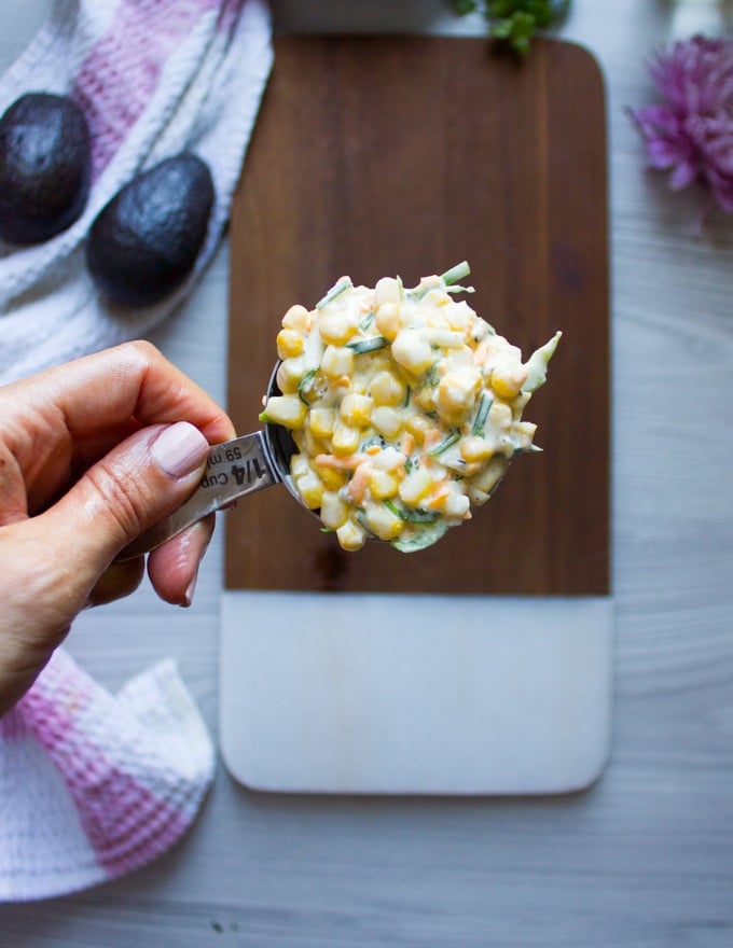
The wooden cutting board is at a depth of 82.0 centimetres.
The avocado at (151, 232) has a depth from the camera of 76.8 centimetres.
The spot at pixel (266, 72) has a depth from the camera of 81.2 centimetres.
